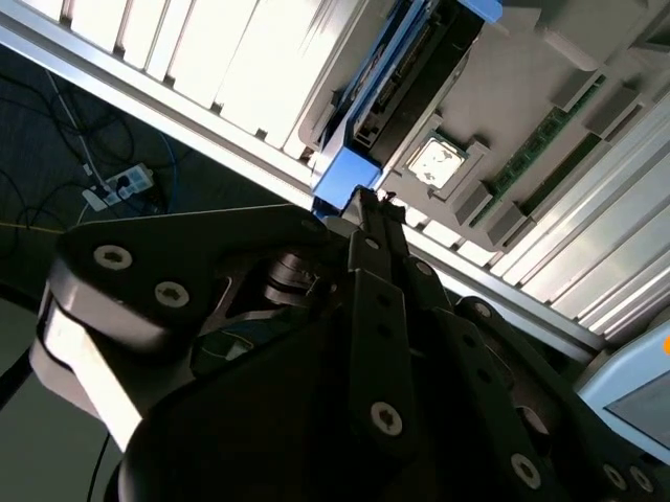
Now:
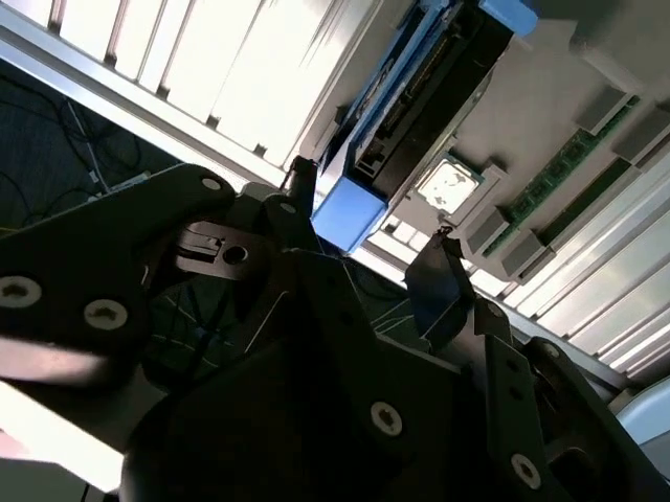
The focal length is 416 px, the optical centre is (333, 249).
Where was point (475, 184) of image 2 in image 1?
[461, 160]
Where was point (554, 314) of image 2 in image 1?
[537, 281]
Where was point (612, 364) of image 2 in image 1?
[591, 327]
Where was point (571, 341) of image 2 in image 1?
[552, 306]
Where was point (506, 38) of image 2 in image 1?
[478, 25]
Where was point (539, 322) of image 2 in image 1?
[523, 290]
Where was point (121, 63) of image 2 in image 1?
[129, 54]
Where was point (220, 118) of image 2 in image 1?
[223, 104]
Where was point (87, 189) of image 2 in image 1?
[81, 183]
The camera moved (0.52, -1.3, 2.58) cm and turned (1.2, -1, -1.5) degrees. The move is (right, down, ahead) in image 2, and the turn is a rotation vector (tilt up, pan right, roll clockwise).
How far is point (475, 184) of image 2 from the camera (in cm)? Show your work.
Match in image 1: (461, 160)
Lens distortion: small
With the camera's turn undone = (461, 160) rotated by (-1.2, 1, 1.5) degrees = (471, 172)
Parallax in y = 172 - 184 = -12 px
Pixels from centre = 172 - 249 = -77 px
Depth = (focal length * move down - pixels from centre * move ahead) / parallax = (416 * (-1.3) - (-77) * 2.58) / (-12) = (-540.8 - (-198.66)) / (-12) = -342.14 / (-12) = 28.5 cm
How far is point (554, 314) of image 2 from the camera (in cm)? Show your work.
Match in image 1: (537, 281)
Lens distortion: small
With the camera's turn undone = (537, 281) rotated by (-1.2, 1, 1.5) degrees = (545, 296)
Parallax in y = 296 - 314 = -18 px
Pixels from centre = 296 - 249 = 47 px
Depth = (focal length * move down - pixels from centre * move ahead) / parallax = (416 * (-1.3) - 47 * 2.58) / (-18) = (-540.8 - 121.26) / (-18) = -662.06 / (-18) = 36.8 cm
